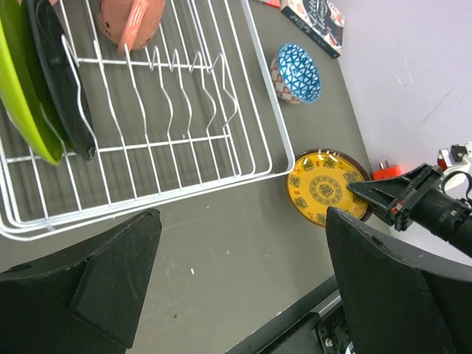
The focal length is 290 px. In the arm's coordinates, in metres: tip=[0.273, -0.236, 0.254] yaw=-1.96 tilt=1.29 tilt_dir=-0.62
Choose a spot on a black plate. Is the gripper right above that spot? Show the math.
Black plate: at (46, 27)
Going straight down, the gripper lands at: (115, 248)
Error right in the image ≈ -0.107 m
Error up in the image ≈ 0.155 m
Image right, in the arm's axes = (cos(yaw), sin(yaw)) = (cos(-1.96), sin(-1.96)) = (-0.379, -0.925)
Image up, in the arm's axes = (-sin(yaw), cos(yaw)) = (0.925, -0.379)
Move = error right × image right + error up × image up = -0.107 × (-0.379, -0.925) + 0.155 × (0.925, -0.379) = (0.184, 0.040) m
Goal = tip + move = (0.273, -0.236) + (0.184, 0.040) = (0.457, -0.196) m
Distance to move = √(0.184² + 0.040²) = 0.188 m
Lined up (within 0.02 m)? 0.188 ≥ 0.02, so no
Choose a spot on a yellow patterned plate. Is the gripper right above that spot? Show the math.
Yellow patterned plate: at (323, 172)
Going straight down, the gripper lands at: (115, 248)
Error right in the image ≈ 0.309 m
Error up in the image ≈ 0.143 m
Image right, in the arm's axes = (cos(yaw), sin(yaw)) = (cos(-1.96), sin(-1.96)) = (-0.379, -0.925)
Image up, in the arm's axes = (-sin(yaw), cos(yaw)) = (0.925, -0.379)
Move = error right × image right + error up × image up = 0.309 × (-0.379, -0.925) + 0.143 × (0.925, -0.379) = (0.015, -0.340) m
Goal = tip + move = (0.273, -0.236) + (0.015, -0.340) = (0.288, -0.576) m
Distance to move = √(0.015² + (-0.340)²) = 0.340 m
Lined up (within 0.02 m)? 0.340 ≥ 0.02, so no
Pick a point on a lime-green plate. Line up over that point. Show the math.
Lime-green plate: at (32, 110)
Going straight down, the gripper lands at: (115, 248)
Error right in the image ≈ -0.101 m
Error up in the image ≈ 0.078 m
Image right, in the arm's axes = (cos(yaw), sin(yaw)) = (cos(-1.96), sin(-1.96)) = (-0.379, -0.925)
Image up, in the arm's axes = (-sin(yaw), cos(yaw)) = (0.925, -0.379)
Move = error right × image right + error up × image up = -0.101 × (-0.379, -0.925) + 0.078 × (0.925, -0.379) = (0.110, 0.064) m
Goal = tip + move = (0.273, -0.236) + (0.110, 0.064) = (0.383, -0.172) m
Distance to move = √(0.110² + 0.064²) = 0.127 m
Lined up to begin with (within 0.02 m)? 0.127 ≥ 0.02, so no
